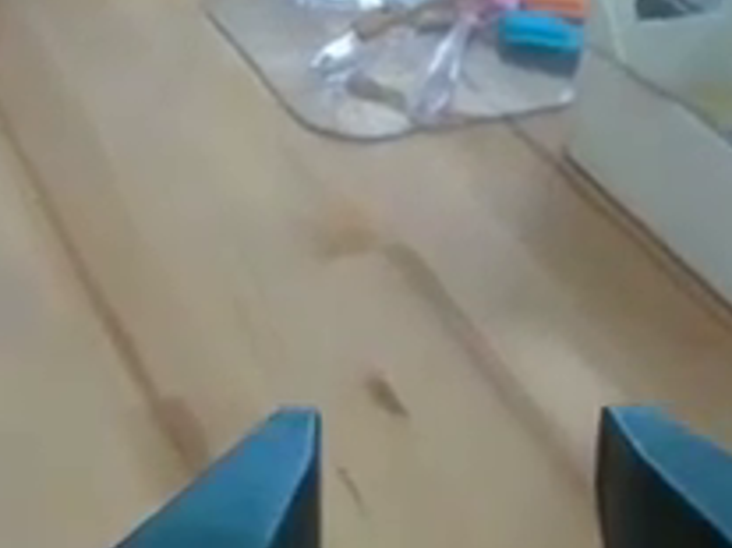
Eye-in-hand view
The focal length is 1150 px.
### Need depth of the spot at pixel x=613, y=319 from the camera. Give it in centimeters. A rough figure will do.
Approximately 42 cm.

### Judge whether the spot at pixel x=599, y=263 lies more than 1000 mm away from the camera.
No

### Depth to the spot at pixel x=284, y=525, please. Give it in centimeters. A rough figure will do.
Roughly 8 cm from the viewpoint.

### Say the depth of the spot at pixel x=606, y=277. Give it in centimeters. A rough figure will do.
Estimated at 44 cm.

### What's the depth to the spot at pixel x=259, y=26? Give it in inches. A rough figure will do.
21 in.

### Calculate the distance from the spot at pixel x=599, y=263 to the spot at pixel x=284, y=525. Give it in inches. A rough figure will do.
Looks like 15 in.

